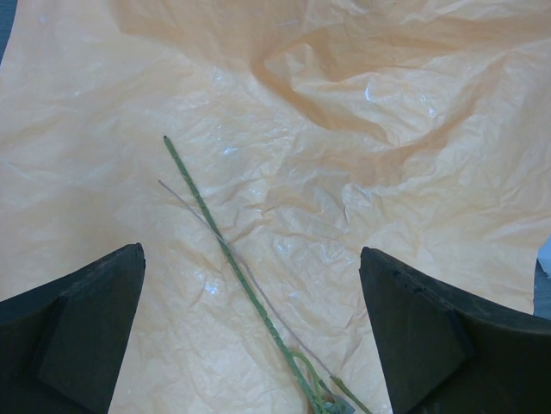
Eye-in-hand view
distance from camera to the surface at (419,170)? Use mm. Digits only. 343
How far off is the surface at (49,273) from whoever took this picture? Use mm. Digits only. 304
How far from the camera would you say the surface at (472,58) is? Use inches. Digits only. 13.2
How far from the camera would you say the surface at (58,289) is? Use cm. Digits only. 9.3
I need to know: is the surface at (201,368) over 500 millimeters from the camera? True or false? false
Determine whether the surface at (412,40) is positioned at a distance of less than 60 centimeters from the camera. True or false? true
